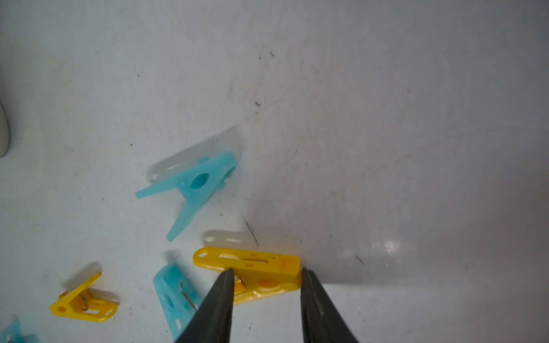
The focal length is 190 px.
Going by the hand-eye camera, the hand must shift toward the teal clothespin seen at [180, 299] down.
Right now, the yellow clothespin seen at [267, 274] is 0.8 centimeters from the gripper tips.
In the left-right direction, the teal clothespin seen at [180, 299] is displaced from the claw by 5.1 centimeters left.
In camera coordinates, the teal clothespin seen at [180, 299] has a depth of 11.0 centimeters.
